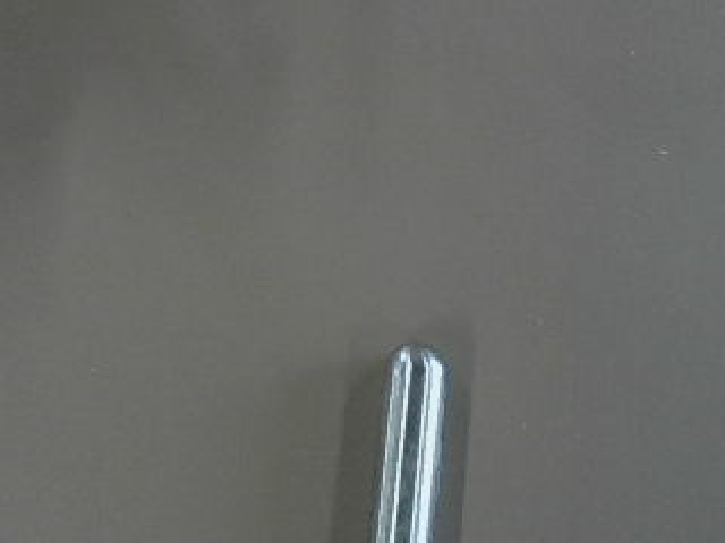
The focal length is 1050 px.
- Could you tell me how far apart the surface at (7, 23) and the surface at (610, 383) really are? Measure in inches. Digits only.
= 10.9
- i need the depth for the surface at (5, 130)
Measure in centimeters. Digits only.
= 41.9
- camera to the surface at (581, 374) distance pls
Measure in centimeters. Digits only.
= 41.0
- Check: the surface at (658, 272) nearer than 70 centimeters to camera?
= Yes
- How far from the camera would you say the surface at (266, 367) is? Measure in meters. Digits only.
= 0.411
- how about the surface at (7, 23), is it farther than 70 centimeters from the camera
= No
